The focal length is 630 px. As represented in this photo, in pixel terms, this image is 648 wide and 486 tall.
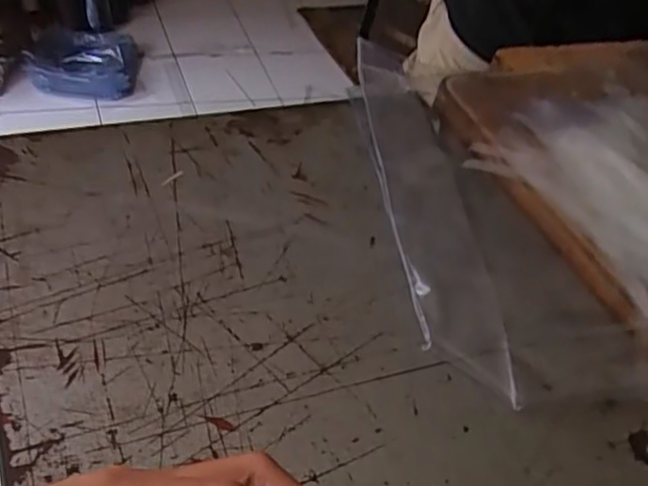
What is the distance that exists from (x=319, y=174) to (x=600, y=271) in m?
0.192

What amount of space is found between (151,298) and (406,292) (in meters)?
0.148

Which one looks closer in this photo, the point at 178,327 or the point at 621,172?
the point at 178,327

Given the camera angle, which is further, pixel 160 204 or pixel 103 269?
pixel 160 204

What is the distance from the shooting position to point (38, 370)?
295 mm

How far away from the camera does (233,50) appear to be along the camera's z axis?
2.314 metres

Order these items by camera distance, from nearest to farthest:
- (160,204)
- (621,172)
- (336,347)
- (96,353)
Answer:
(96,353)
(336,347)
(160,204)
(621,172)

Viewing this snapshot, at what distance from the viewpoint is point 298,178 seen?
1.473 ft

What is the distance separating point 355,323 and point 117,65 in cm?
194.6

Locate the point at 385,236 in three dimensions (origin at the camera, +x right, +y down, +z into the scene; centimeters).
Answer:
(3.8, -0.2, 41.5)

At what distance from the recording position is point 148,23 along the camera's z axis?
7.660 feet

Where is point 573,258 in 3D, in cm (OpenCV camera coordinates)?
(15.2, 1.3, 40.8)

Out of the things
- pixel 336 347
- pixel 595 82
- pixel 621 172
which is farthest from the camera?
pixel 595 82

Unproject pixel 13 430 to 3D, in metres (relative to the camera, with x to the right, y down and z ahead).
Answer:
(-0.144, 0.086, 0.269)

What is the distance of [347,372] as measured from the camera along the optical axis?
1.071 feet

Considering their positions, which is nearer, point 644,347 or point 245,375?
point 245,375

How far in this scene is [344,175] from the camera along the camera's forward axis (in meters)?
0.463

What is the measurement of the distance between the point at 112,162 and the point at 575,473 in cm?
33.6

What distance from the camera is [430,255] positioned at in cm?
39.6

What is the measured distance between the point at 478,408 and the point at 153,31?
2.192 metres

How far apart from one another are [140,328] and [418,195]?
211 millimetres

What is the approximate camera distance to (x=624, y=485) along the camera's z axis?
0.306m

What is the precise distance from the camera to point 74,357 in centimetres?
30.4
